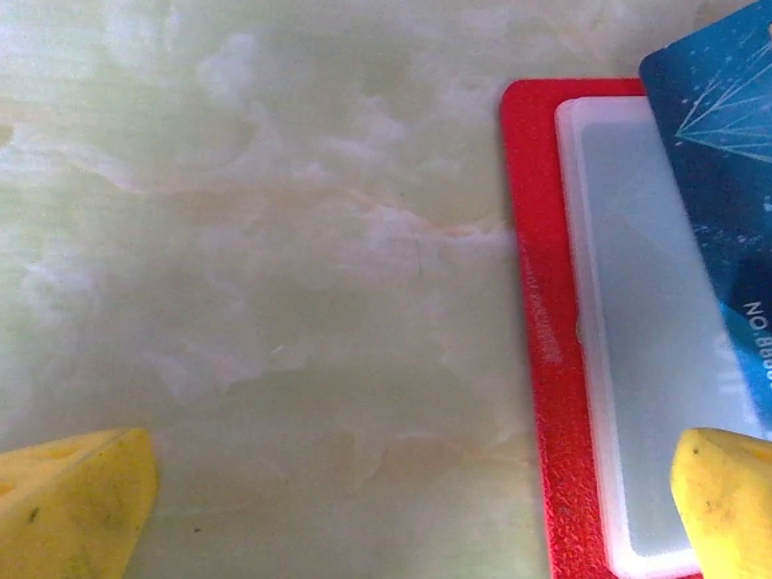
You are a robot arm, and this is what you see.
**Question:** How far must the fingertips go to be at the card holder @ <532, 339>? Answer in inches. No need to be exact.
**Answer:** 1 in

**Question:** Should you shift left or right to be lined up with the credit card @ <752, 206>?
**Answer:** Right

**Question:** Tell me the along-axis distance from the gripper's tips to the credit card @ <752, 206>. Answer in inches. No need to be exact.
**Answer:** 1 in

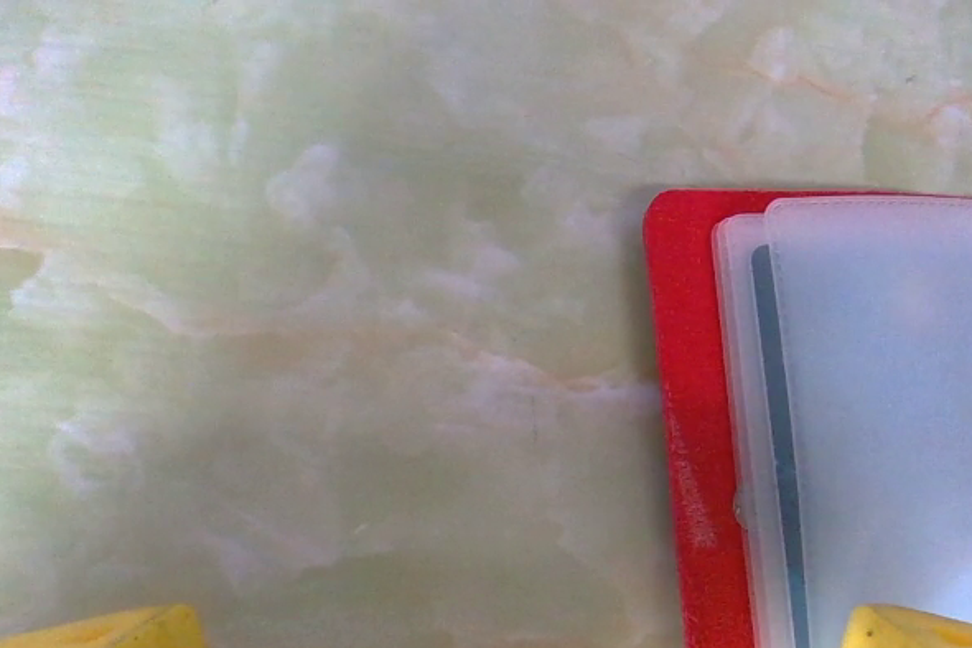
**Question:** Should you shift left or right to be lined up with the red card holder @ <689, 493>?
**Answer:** Right

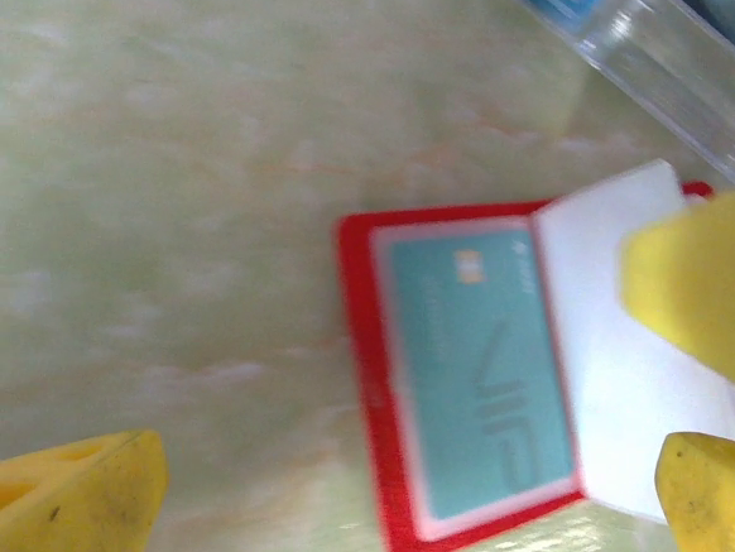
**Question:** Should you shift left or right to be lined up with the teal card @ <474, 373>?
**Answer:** Right

